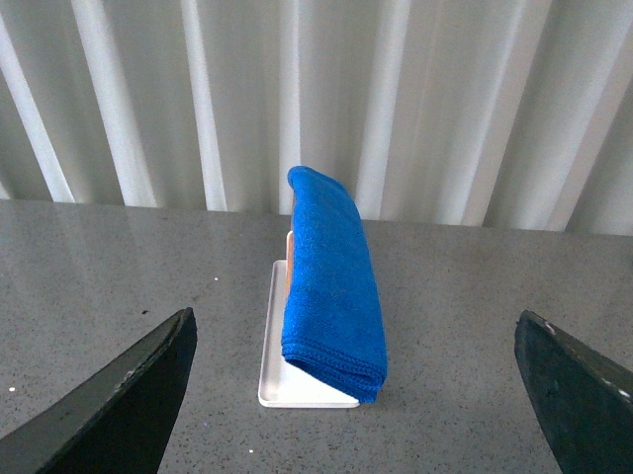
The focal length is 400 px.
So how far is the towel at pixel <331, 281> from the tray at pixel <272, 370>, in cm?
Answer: about 14.5 centimetres
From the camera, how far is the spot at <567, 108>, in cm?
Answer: about 62.2 centimetres
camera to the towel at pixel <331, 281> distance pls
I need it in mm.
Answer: about 357 millimetres
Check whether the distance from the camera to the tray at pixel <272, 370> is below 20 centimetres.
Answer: no
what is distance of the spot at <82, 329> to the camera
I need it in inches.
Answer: about 18.9 inches
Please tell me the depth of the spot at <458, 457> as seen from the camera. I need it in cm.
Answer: about 35.9 centimetres
